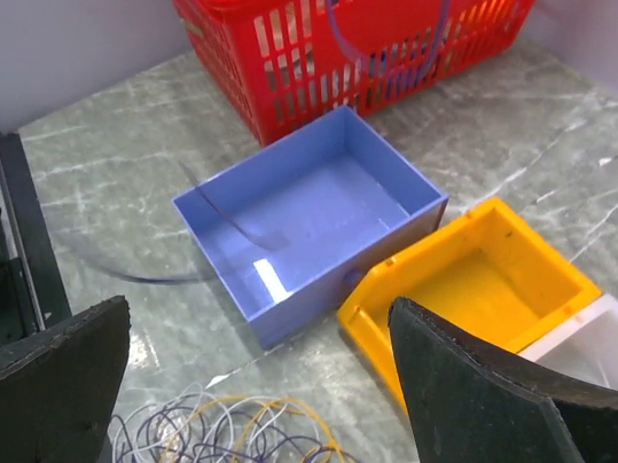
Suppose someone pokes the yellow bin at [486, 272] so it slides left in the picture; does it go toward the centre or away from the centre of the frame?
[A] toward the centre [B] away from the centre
A
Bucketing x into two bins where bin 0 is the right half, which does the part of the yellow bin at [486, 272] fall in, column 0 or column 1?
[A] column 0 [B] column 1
A
